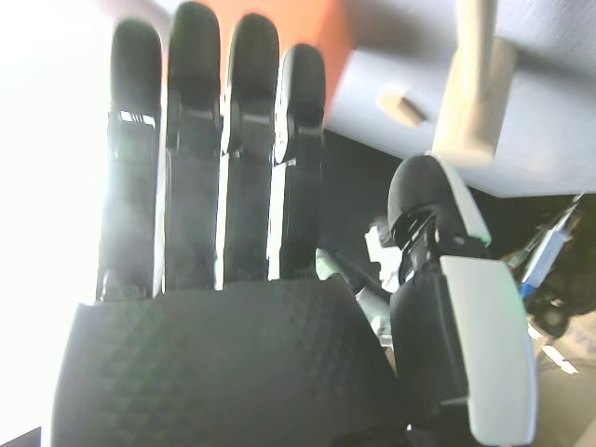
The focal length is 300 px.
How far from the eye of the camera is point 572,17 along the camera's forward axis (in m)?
0.121

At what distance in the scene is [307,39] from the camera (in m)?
0.186

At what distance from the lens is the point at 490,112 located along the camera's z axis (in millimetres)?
156

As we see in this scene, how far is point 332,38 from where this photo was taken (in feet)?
0.681

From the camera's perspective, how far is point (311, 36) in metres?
0.185

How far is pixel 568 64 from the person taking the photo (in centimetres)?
15.1

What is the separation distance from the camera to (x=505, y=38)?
5.96 inches
